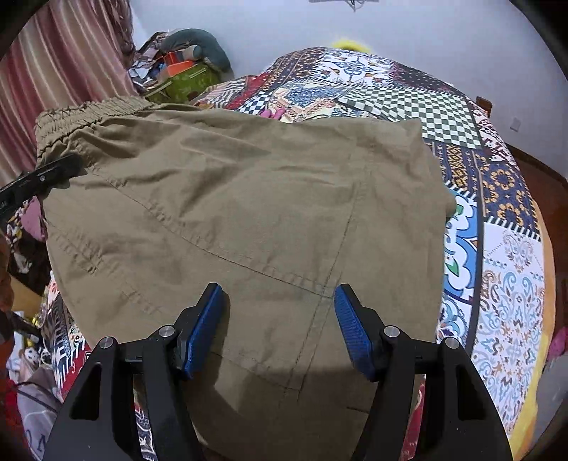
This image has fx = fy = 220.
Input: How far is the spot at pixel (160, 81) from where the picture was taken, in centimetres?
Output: about 110.0 centimetres
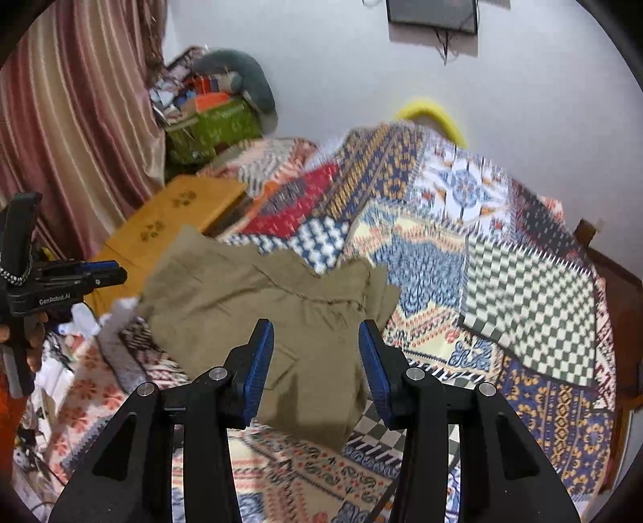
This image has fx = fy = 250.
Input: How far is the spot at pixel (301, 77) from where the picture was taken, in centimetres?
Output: about 107.8 centimetres
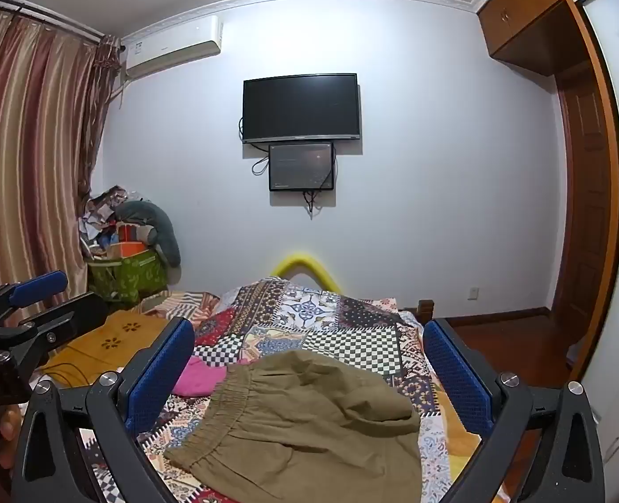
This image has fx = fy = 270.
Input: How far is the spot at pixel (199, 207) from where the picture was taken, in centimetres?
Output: about 176.5 centimetres
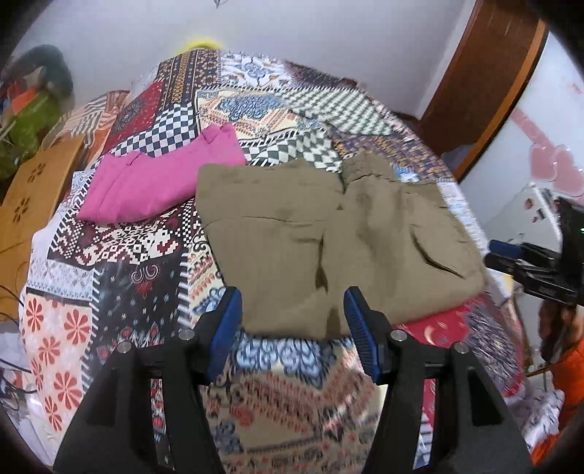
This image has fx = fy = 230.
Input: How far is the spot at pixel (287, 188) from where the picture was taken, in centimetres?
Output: about 22.1 centimetres
